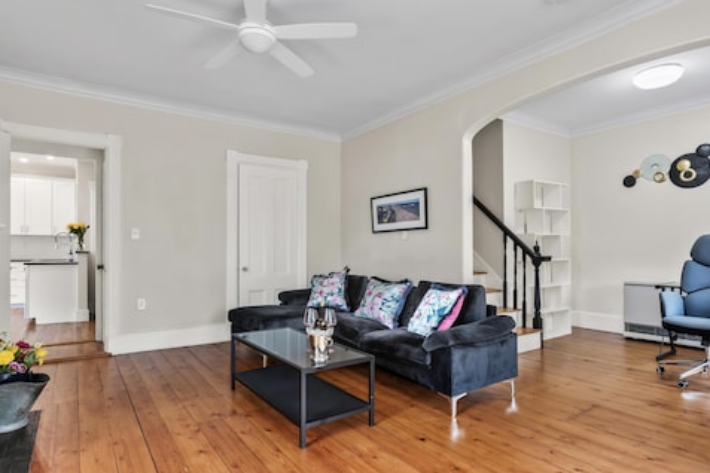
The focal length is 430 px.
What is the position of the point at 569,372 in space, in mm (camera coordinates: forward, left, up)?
(3745, -1847, -1186)

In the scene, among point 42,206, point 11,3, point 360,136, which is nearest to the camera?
point 11,3

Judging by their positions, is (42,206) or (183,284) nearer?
(183,284)

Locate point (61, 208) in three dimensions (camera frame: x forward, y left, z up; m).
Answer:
(7.91, 5.45, 0.50)

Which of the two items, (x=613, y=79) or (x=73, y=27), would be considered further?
(x=613, y=79)

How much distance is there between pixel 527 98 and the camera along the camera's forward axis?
144 inches

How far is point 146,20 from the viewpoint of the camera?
3067 millimetres

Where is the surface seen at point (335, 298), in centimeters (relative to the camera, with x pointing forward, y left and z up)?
(452, 21, -66)

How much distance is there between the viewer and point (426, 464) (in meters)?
2.11

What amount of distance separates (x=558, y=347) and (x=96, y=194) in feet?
18.7

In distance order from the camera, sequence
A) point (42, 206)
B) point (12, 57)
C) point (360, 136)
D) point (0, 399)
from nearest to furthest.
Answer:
point (0, 399), point (12, 57), point (360, 136), point (42, 206)

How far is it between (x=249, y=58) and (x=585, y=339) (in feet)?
15.3

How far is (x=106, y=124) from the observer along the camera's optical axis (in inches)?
171

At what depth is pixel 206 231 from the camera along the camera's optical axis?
4819mm

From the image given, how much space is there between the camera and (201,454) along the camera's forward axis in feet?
7.16

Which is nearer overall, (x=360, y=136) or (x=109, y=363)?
(x=109, y=363)

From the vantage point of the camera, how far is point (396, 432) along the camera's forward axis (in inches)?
98.4

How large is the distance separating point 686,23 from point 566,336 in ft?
11.6

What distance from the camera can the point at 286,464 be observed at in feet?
6.84

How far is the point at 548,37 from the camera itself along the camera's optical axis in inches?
132

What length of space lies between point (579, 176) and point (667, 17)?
3.34 meters

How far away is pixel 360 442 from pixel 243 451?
2.08ft

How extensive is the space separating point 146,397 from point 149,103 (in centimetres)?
304
